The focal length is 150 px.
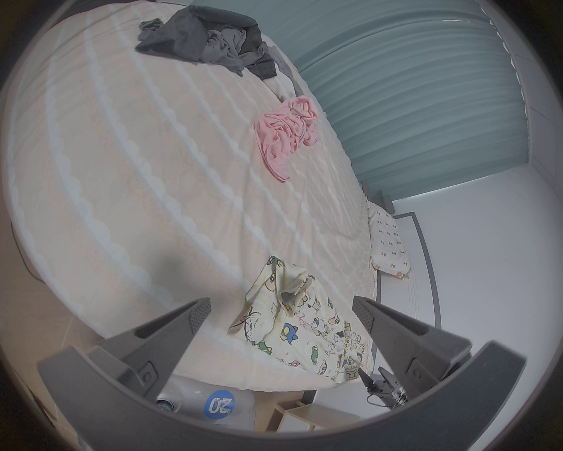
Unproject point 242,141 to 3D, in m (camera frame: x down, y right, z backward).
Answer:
(-0.156, -0.072, -0.257)

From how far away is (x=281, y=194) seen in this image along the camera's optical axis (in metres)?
0.315

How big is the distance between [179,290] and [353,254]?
0.647 metres

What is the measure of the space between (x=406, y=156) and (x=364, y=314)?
1772mm

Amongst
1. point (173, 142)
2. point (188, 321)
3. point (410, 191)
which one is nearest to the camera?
point (188, 321)

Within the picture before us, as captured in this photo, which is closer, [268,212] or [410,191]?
[268,212]

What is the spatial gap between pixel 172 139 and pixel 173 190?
7.5cm

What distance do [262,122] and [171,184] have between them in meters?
0.235

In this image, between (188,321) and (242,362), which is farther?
(242,362)

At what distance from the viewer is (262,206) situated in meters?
0.265

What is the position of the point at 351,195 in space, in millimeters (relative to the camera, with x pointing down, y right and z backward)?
(-183, 424, -855)

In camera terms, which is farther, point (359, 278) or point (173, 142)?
point (359, 278)

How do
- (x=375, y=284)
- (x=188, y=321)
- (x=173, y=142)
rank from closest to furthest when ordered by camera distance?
(x=188, y=321) < (x=173, y=142) < (x=375, y=284)

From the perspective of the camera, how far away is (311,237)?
365mm

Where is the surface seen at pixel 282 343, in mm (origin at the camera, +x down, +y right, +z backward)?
(179, 3, -194)

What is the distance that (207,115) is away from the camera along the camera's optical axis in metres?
0.205

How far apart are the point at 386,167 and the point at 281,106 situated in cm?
152.4

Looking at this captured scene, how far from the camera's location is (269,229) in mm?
264

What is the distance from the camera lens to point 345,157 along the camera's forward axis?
1.073m

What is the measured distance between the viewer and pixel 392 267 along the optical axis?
91.9 cm

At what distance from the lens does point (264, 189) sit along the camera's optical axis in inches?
10.94

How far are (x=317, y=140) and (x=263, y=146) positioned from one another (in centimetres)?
36.5

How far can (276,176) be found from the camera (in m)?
0.312
